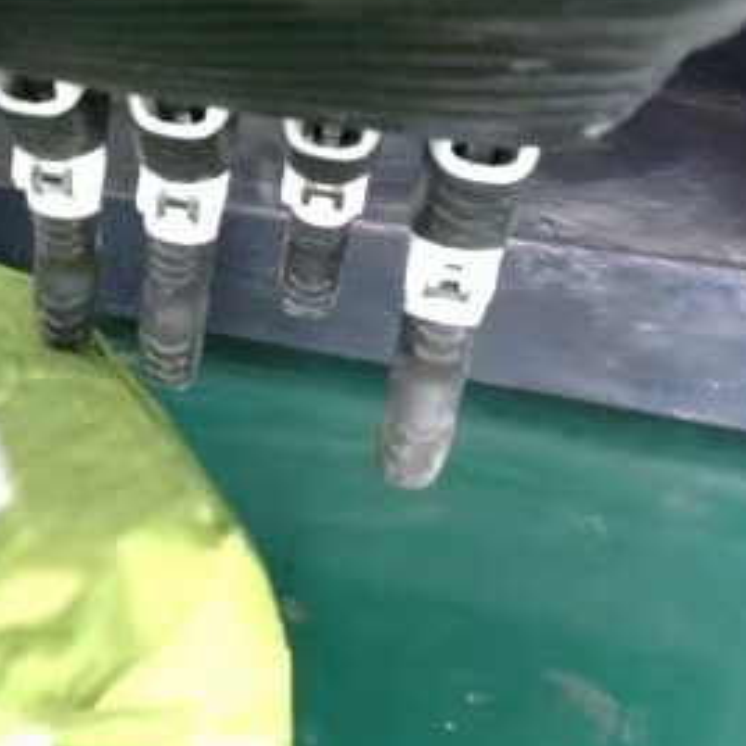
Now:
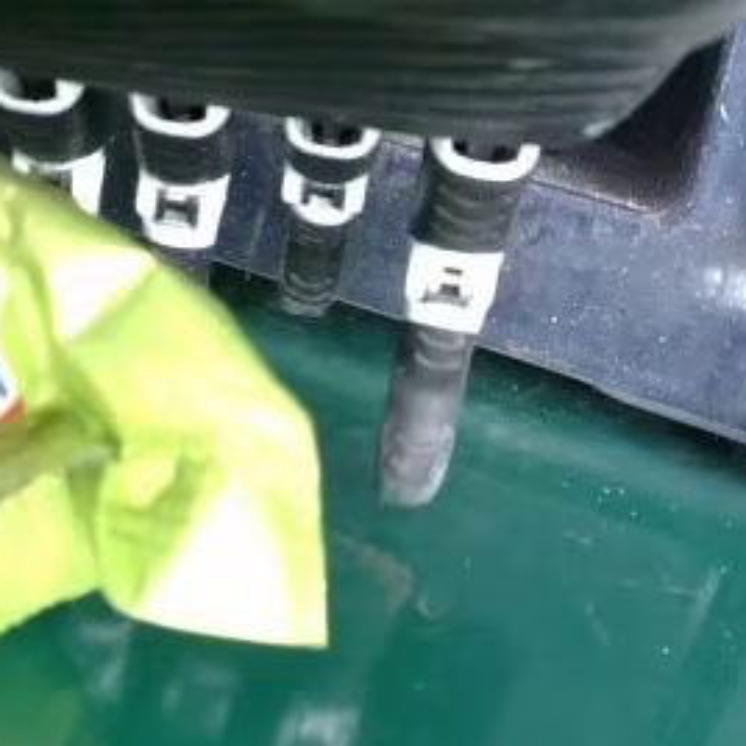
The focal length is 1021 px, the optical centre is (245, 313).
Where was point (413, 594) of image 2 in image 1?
[616, 723]
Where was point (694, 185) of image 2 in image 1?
out of view
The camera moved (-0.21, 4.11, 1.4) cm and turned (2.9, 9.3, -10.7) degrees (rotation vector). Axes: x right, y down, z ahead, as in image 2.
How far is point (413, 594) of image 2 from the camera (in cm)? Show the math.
Same point in image 1: (616, 723)
Lens distortion: too large to triangulate
Depth ≈ 13.5 cm
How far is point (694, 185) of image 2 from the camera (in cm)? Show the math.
Same point in image 1: out of view, so can't triangulate
Depth ≈ 19.1 cm
